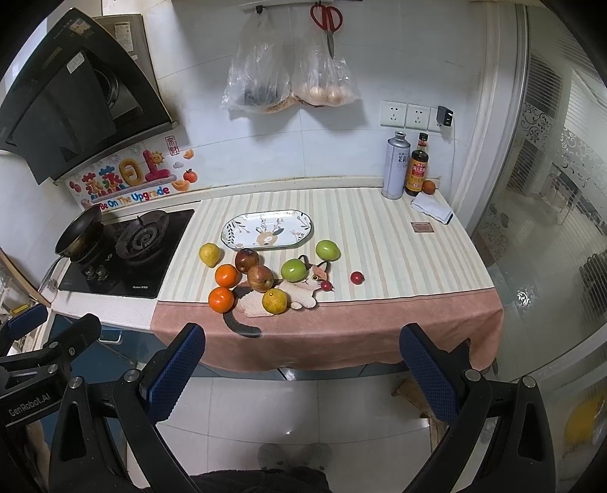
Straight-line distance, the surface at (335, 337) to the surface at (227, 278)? About 0.308 m.
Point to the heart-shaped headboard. Heart-shaped headboard not visible.
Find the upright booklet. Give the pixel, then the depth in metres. Not in this picture.
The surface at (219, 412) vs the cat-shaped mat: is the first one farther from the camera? Yes.
